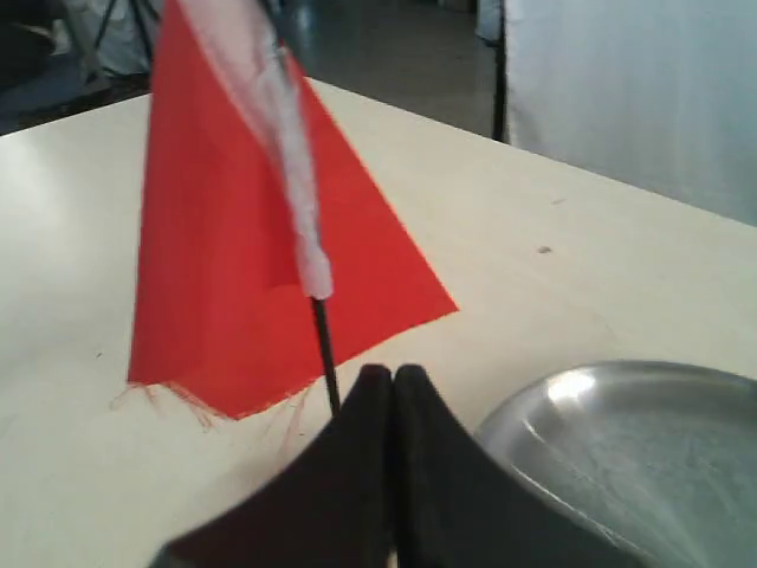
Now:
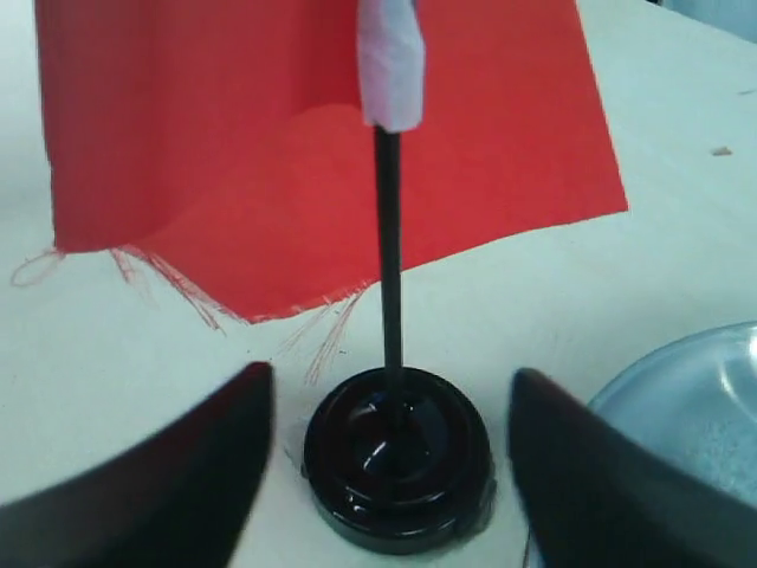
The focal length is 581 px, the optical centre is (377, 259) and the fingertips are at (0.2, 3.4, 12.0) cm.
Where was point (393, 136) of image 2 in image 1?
[319, 301]
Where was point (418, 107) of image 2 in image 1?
[330, 287]
